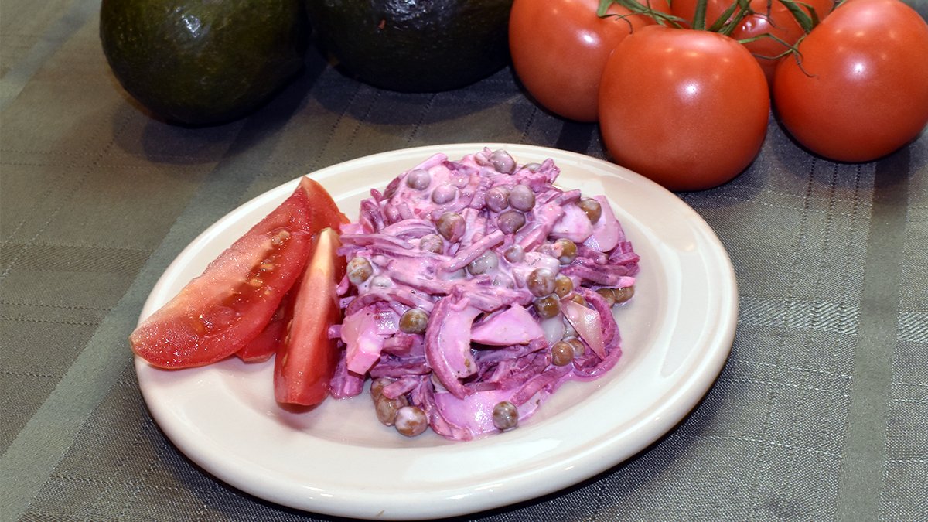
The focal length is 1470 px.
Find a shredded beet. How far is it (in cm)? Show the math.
Pixel: (478, 291)
Endpoints: (342, 352), (620, 226)
Size in pixels = √((620 − 342)² + (352 − 226)²) = 305 px
Actual size ≈ 10.9 cm
Depth = focal length × actual size / size in pixels = 1470 × 10.9 / 305 = 52.5 cm
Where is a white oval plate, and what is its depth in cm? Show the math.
Pixel: (432, 465)
Endpoints: (168, 437), (734, 311)
Size in pixels = √((734 − 168)² + (437 − 311)²) = 580 px
Actual size ≈ 20.0 cm
Depth = focal length × actual size / size in pixels = 1470 × 20.0 / 580 = 50.7 cm
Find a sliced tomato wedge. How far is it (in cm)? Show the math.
Pixel: (237, 287)
Endpoints: (153, 365), (329, 198)
Size in pixels = √((329 − 153)² + (365 − 198)²) = 243 px
Actual size ≈ 9.1 cm
Depth = focal length × actual size / size in pixels = 1470 × 9.1 / 243 = 55.0 cm
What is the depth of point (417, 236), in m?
0.541
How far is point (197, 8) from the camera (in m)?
0.670
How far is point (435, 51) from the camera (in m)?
0.697
